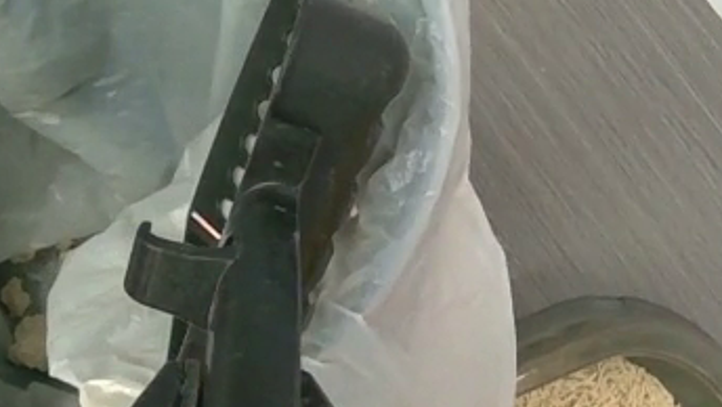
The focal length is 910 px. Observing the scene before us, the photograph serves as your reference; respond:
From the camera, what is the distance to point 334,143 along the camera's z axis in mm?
187

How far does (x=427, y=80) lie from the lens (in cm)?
23.1

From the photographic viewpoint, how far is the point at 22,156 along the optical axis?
1.261ft

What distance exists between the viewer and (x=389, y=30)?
0.622ft

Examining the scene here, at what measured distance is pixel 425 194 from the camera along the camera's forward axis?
22.3 centimetres

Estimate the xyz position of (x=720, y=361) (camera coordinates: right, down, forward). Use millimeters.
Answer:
(164, 74, 434)

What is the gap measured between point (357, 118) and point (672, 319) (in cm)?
29.8

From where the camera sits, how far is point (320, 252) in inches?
7.44

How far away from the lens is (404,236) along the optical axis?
22.0 centimetres

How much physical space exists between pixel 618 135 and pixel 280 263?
412 mm

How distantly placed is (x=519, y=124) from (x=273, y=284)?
40.2 cm

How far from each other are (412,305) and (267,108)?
0.249ft

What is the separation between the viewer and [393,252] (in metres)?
0.219

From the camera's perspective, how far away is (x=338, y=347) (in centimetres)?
21.2

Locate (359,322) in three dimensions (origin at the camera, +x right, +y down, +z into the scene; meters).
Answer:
(-0.001, 0.028, 0.216)

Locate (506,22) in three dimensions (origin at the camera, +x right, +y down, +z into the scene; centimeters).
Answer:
(8.2, -10.4, 55.0)
